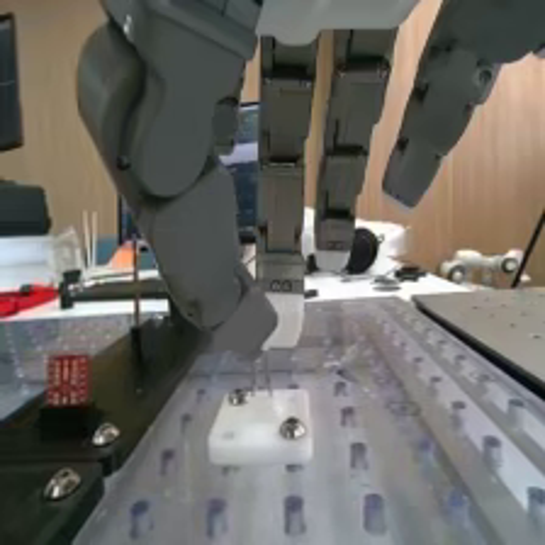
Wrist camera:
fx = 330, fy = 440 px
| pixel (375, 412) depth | 0.150 m |
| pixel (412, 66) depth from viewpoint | 2.375 m |
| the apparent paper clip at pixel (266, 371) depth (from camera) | 0.201 m |
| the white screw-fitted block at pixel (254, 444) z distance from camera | 0.123 m |
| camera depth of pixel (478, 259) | 2.236 m |
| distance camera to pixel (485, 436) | 0.127 m |
